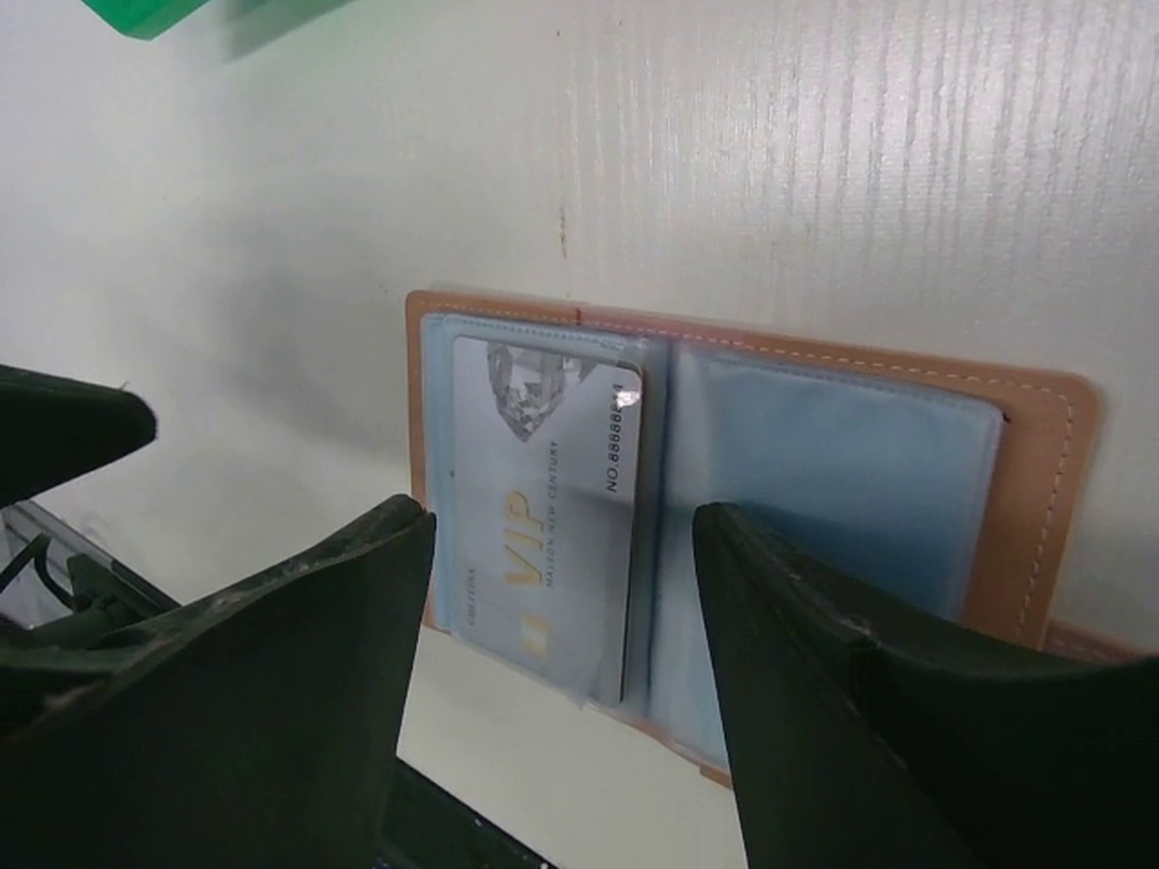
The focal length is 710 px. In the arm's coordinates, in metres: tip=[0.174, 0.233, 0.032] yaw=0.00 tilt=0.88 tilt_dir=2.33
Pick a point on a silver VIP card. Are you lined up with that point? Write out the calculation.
Silver VIP card: pixel (545, 420)
Spot straight below the gripper: (613, 500)
Error right in the picture ~ -0.019 m
Error up in the picture ~ 0.015 m
Picture right, in the arm's axes = (cos(yaw), sin(yaw)) = (cos(0.00), sin(0.00)) = (1.000, 0.000)
Picture up, in the arm's axes = (-sin(yaw), cos(yaw)) = (0.000, 1.000)
Move = error right * picture right + error up * picture up = -0.019 * (1.000, 0.000) + 0.015 * (0.000, 1.000) = (-0.019, 0.015) m
New position = tip + move = (0.174, 0.233) + (-0.019, 0.015) = (0.155, 0.248) m
Length of the move = sqrt((-0.019)**2 + 0.015**2) = 0.024 m
Lined up (within 0.02 m)? 0.024 >= 0.02, so no
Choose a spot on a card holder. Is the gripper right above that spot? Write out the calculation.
Card holder: pixel (928, 475)
Spot straight below the gripper: (613, 500)
Error right in the picture ~ 0.063 m
Error up in the picture ~ 0.019 m
Picture right, in the arm's axes = (cos(yaw), sin(yaw)) = (cos(0.00), sin(0.00)) = (1.000, 0.000)
Picture up, in the arm's axes = (-sin(yaw), cos(yaw)) = (0.000, 1.000)
Move = error right * picture right + error up * picture up = 0.063 * (1.000, 0.000) + 0.019 * (0.000, 1.000) = (0.063, 0.019) m
New position = tip + move = (0.174, 0.233) + (0.063, 0.019) = (0.237, 0.252) m
Length of the move = sqrt(0.063**2 + 0.019**2) = 0.066 m
Lined up (within 0.02 m)? 0.066 >= 0.02, so no
